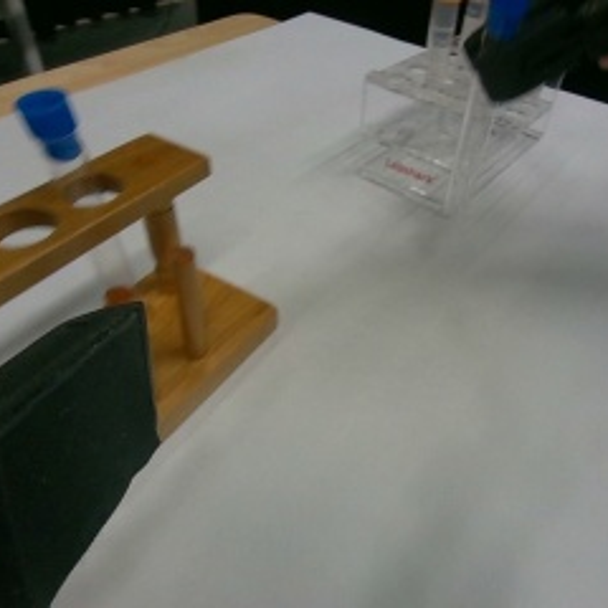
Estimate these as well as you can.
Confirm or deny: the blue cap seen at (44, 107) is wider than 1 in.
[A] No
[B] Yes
A
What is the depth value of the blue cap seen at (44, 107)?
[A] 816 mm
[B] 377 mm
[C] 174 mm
C
